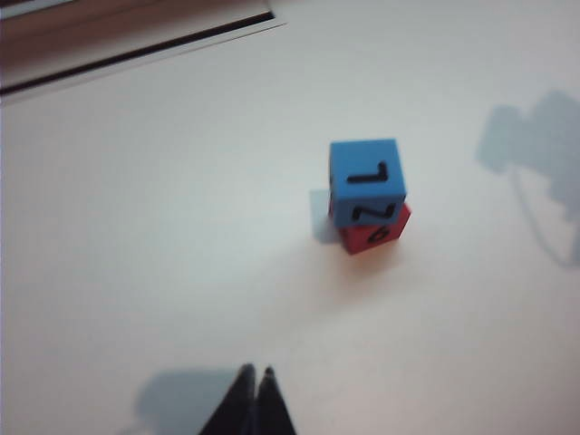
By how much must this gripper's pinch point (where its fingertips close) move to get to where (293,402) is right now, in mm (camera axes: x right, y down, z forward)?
(6, 106, 228)

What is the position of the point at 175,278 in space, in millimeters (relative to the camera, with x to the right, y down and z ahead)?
(-110, 54, 372)

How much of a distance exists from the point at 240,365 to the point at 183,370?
0.152 ft

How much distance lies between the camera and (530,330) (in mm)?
344

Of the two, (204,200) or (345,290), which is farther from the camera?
(204,200)

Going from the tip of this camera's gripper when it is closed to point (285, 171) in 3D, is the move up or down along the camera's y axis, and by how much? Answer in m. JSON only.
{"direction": "up", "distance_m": 0.086}

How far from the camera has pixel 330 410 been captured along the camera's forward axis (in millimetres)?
319

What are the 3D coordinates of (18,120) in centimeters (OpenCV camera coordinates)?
(-31.1, -11.0, 45.9)

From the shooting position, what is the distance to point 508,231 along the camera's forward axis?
1.263ft

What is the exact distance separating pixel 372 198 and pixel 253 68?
27.5 centimetres

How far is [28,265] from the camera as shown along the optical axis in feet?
1.25

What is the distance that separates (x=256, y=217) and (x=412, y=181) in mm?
160

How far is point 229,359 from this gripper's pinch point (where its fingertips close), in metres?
0.26

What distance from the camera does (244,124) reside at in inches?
17.70

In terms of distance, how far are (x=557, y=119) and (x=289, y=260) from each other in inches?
12.90

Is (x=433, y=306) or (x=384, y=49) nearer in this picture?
(x=433, y=306)

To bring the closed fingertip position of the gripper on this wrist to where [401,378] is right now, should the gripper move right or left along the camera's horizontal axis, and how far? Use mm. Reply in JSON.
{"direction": "right", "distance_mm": 92}

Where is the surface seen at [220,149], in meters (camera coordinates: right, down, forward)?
(-0.082, -0.074, 0.436)

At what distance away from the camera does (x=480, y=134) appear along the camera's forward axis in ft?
1.43

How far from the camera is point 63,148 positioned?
44.1 centimetres

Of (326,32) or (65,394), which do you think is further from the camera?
(326,32)

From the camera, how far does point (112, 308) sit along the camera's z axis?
361mm

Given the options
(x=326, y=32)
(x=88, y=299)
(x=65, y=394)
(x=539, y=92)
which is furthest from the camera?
(x=326, y=32)

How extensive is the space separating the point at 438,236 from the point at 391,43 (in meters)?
0.26

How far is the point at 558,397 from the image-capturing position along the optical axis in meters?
0.32

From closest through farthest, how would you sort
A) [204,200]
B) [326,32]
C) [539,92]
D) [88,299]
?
[88,299], [204,200], [539,92], [326,32]

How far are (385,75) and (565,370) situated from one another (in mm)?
342
